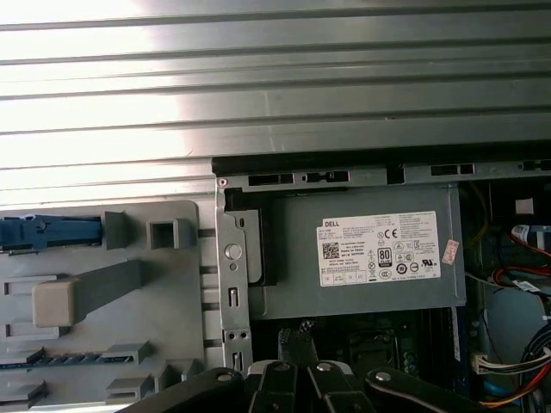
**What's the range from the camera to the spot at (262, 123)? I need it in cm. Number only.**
37.3

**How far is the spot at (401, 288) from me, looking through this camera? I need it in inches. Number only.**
8.4

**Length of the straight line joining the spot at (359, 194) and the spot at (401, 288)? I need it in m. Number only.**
0.065

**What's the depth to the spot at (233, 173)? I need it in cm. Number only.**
20.2

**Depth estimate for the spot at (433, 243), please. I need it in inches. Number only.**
8.5

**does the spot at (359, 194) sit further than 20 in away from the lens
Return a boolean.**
False

